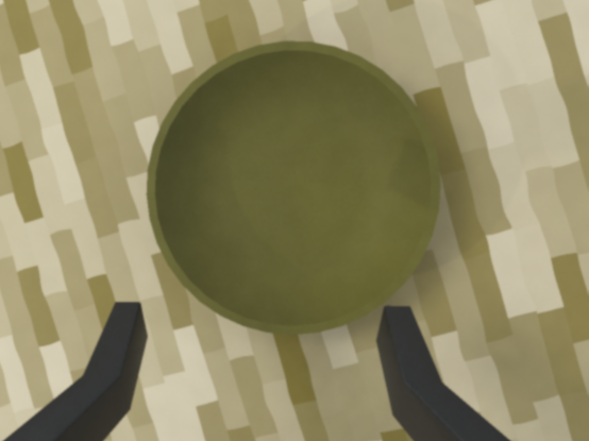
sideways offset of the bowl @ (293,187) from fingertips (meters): 0.01 right
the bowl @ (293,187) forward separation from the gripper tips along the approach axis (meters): 0.06
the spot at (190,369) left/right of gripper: left
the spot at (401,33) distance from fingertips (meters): 0.11
